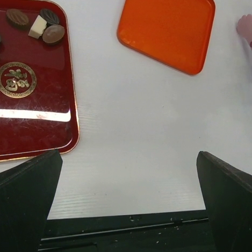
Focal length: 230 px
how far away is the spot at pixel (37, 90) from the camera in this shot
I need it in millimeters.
Approximately 366 mm.
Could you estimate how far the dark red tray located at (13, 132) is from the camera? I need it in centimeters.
Looks like 35.0 cm.
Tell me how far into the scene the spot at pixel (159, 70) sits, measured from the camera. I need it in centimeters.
44.0 cm, roughly.
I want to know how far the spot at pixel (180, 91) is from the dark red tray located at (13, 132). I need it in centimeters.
I'd say 29.9 cm.
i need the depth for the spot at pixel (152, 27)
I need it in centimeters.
Depth: 44.2 cm.
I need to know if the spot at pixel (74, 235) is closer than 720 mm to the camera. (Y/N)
Y.
